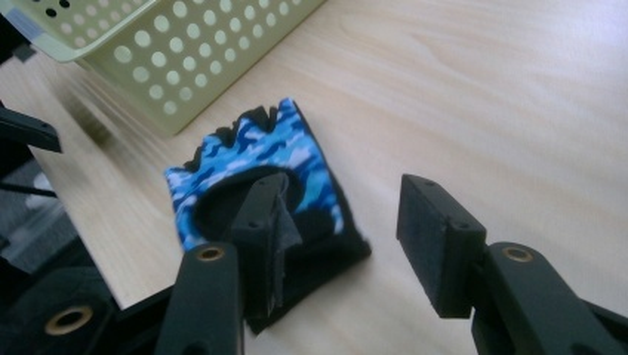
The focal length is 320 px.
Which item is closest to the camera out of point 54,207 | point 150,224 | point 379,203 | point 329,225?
point 329,225

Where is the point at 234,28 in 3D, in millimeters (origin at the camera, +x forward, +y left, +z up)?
(233, 57, 108)

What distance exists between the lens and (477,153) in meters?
0.173

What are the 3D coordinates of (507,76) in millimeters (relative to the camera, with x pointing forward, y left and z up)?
(194, -118, 62)

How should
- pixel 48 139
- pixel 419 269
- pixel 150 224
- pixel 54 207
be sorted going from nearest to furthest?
1. pixel 419 269
2. pixel 150 224
3. pixel 48 139
4. pixel 54 207

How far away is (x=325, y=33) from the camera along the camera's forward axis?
0.263m

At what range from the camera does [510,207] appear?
0.154m

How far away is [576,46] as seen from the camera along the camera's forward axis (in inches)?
7.58

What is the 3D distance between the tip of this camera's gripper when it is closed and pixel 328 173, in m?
0.051

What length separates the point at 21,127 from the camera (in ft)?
0.718

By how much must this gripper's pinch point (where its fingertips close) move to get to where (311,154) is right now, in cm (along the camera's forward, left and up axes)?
(5.7, 1.0, 1.9)

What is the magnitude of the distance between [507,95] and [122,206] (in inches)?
10.16

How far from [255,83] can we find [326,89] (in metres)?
0.061

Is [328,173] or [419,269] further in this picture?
[328,173]

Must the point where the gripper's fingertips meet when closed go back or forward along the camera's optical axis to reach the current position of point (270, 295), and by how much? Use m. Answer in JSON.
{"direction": "back", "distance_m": 0.039}

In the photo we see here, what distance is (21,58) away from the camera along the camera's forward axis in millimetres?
401

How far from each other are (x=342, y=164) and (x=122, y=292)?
149 millimetres

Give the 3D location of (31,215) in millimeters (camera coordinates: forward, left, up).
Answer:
(1218, 1073, -145)

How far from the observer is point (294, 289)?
5.86 inches

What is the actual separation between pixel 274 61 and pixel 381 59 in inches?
3.41

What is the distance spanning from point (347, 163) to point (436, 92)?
0.074 metres

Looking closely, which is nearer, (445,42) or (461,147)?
(461,147)

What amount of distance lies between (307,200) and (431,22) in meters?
0.174

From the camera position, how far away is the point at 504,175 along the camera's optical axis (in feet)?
0.535

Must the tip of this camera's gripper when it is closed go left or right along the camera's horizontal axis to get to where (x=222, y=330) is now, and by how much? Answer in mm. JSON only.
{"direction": "left", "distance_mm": 23}

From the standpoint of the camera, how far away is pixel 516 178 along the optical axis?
0.161 metres

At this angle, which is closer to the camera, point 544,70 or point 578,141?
point 578,141
